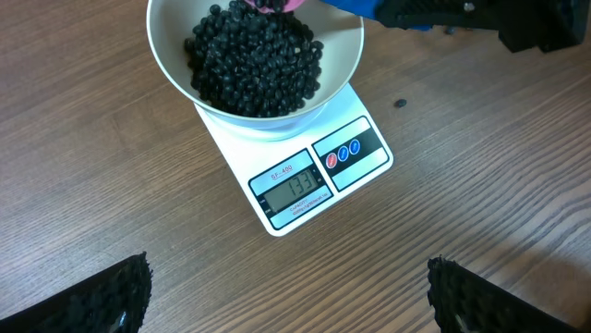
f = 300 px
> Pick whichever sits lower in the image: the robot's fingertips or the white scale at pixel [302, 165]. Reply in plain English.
In the image, the robot's fingertips appear lower than the white scale at pixel [302, 165].
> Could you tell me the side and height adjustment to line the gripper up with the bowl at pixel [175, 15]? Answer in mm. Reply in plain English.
In the wrist camera view, aligning the jaws with the bowl at pixel [175, 15] takes a move of 102mm to the left and 77mm up.
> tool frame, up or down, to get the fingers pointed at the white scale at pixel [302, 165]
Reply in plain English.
In the end effector's frame, the vertical direction toward the white scale at pixel [302, 165] is down.
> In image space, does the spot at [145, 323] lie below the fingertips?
Yes.
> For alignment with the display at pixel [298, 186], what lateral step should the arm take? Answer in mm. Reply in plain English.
Lining my fingers up with the display at pixel [298, 186] takes a sideways move of 3mm to the right.
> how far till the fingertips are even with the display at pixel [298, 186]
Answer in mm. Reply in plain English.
In the pointing direction, the distance still to close between the jaws and the display at pixel [298, 186] is 187mm.
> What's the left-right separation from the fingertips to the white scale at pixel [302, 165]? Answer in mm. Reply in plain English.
The sideways correction needed to align the end effector with the white scale is 6mm to the right.
